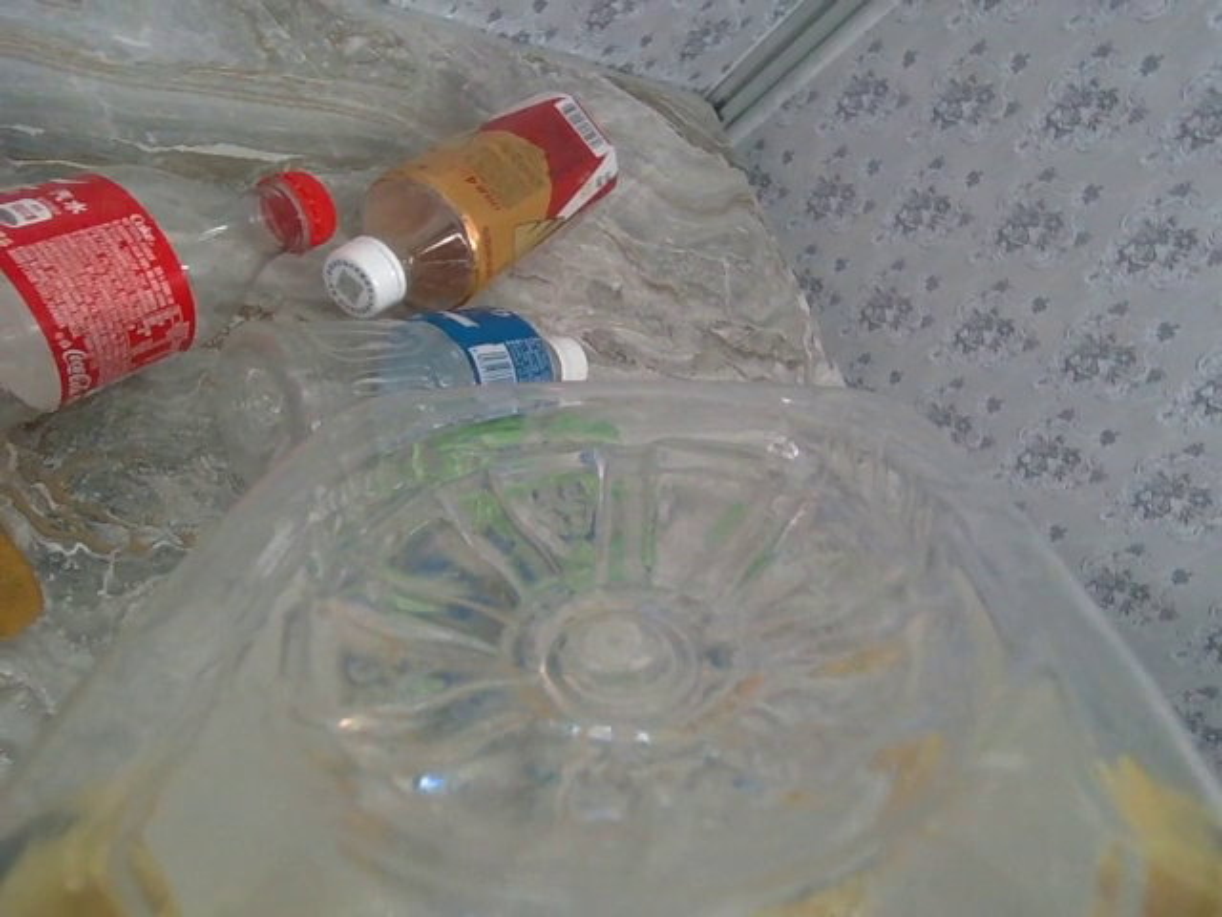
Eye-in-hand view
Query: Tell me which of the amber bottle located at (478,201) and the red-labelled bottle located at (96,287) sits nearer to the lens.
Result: the red-labelled bottle
